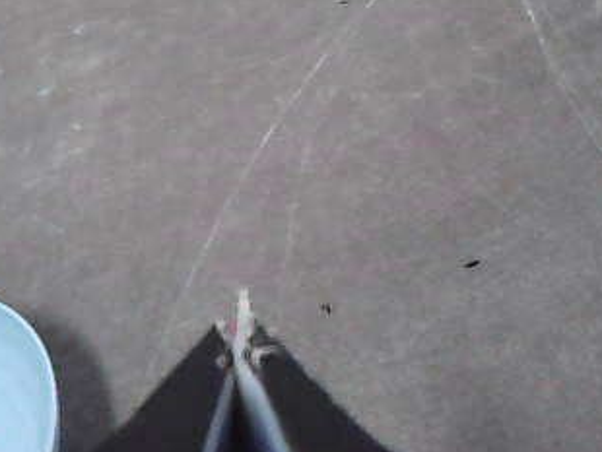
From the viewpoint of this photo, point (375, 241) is 334 millimeters away.
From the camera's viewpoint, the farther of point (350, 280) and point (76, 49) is point (76, 49).
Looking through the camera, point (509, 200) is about 333 millimeters away.
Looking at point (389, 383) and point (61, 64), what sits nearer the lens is point (389, 383).
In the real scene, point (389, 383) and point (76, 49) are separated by 361 millimeters, point to point.
